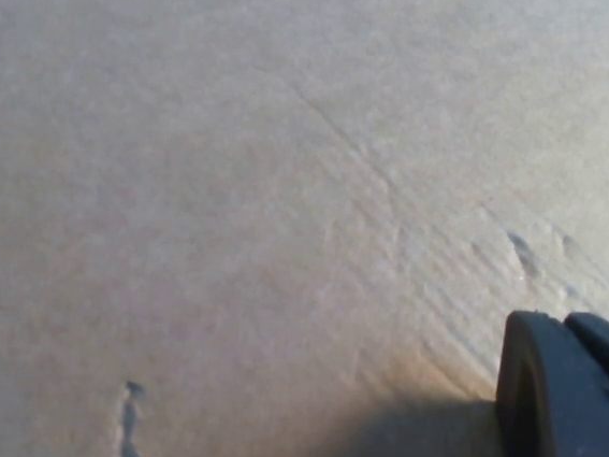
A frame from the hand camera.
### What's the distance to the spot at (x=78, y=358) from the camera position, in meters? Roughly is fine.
0.11 m.

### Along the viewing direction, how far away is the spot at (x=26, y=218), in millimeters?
120 mm.

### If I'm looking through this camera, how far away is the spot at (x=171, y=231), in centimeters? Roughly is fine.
13 cm.

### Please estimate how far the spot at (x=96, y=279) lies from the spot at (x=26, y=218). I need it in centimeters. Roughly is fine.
2 cm.

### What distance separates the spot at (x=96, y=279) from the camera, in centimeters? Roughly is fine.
12 cm.

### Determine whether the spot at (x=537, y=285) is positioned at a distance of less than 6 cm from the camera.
No.

